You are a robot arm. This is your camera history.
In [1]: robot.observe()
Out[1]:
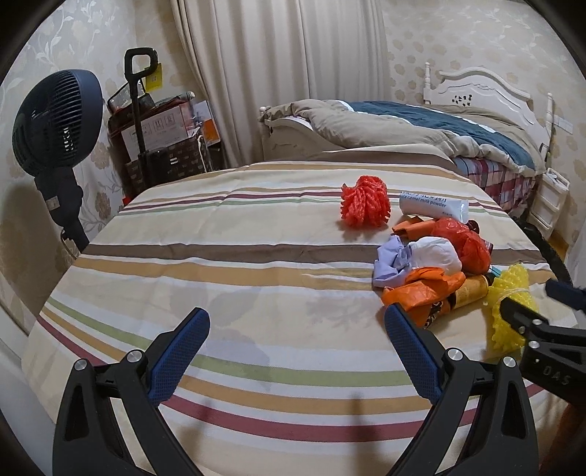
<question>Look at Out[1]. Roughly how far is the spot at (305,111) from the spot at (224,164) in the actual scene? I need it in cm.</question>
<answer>Close to 108.5 cm.</answer>
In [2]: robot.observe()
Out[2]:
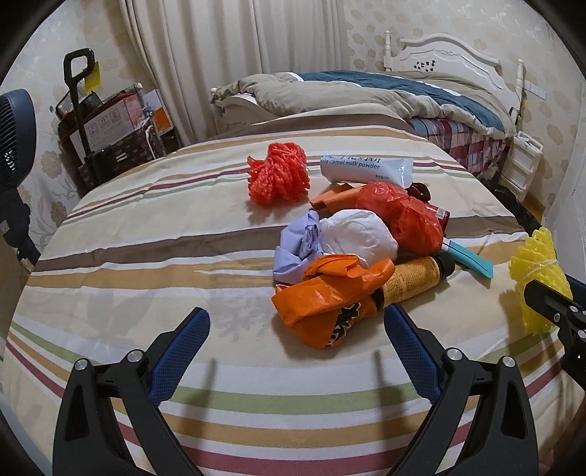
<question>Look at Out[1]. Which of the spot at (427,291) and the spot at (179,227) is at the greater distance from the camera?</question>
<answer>The spot at (179,227) is farther.</answer>
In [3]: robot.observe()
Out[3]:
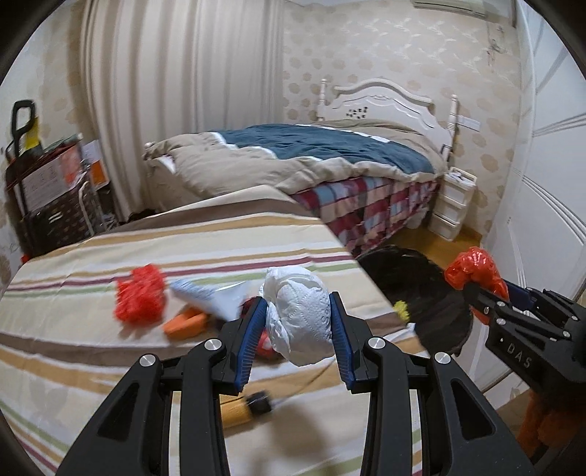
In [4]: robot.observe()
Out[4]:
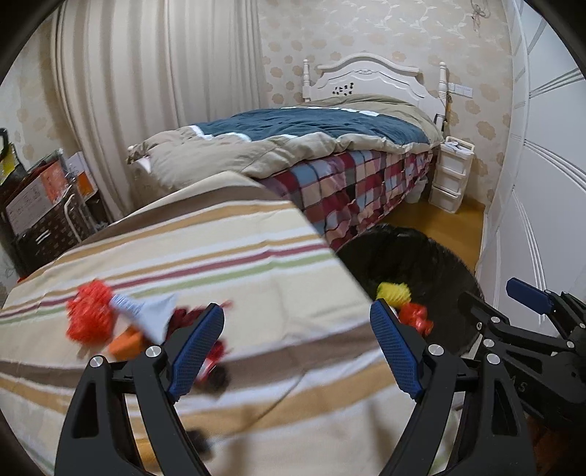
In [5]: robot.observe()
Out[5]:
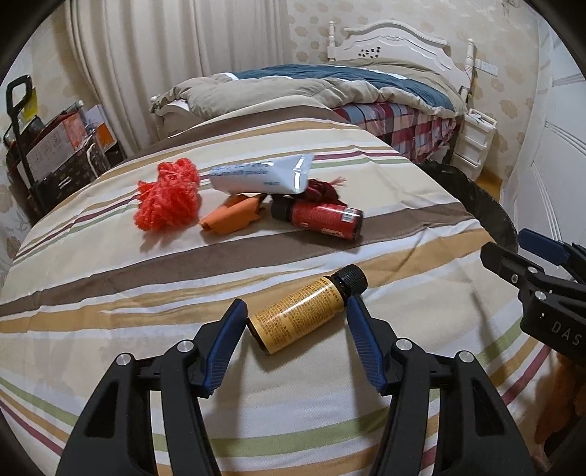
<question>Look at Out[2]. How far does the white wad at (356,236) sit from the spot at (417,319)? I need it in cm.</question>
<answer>~7.0 cm</answer>
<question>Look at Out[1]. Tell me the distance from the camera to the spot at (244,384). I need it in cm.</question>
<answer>13.5 cm, roughly.</answer>
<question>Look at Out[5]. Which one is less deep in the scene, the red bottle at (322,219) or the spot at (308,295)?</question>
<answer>Going with the spot at (308,295).</answer>
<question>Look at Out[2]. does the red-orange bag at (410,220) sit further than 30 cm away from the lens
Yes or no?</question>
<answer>no</answer>
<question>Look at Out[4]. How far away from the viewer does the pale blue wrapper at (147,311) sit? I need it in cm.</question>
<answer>I'd say 14.8 cm.</answer>
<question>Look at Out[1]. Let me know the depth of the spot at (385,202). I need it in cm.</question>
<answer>Around 24.5 cm.</answer>
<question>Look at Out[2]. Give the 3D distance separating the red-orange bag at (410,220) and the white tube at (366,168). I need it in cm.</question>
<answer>About 7.8 cm, straight-line.</answer>
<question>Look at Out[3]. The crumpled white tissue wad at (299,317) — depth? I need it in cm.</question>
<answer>10.3 cm.</answer>
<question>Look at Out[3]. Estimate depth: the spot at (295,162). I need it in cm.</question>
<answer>55.8 cm from the camera.</answer>
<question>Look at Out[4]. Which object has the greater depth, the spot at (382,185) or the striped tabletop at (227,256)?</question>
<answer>The spot at (382,185) sits farther back.</answer>
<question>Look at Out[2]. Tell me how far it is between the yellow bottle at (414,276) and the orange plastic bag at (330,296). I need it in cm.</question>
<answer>My estimate is 5.9 cm.</answer>
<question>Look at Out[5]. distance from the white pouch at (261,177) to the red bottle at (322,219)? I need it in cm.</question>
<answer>I get 5.7 cm.</answer>
